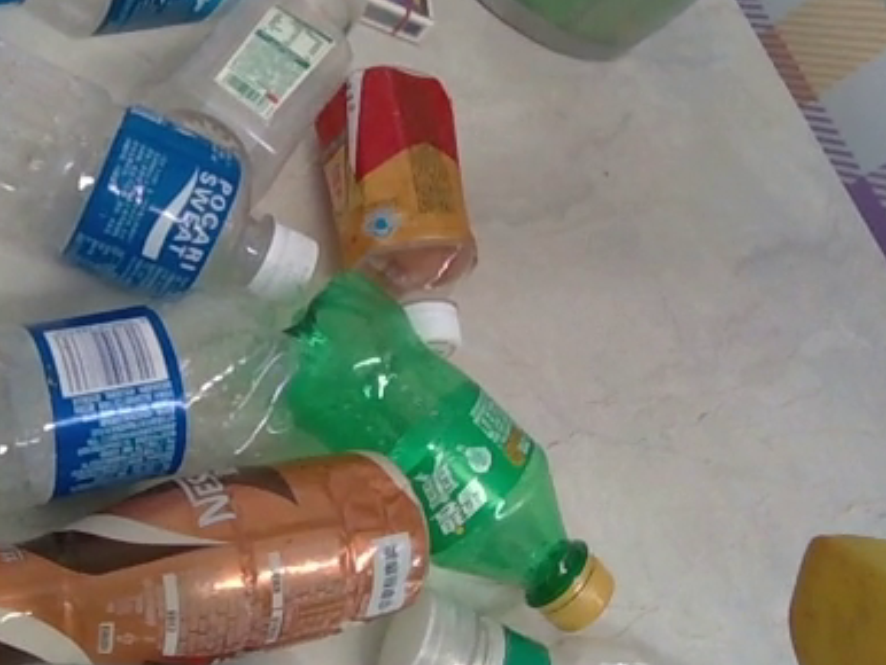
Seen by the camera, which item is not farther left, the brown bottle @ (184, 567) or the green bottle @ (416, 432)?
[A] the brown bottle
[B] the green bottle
B
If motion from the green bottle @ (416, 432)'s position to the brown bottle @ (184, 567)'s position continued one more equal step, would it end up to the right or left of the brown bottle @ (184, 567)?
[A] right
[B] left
B
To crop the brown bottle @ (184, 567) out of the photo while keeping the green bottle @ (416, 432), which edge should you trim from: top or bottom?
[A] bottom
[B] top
A
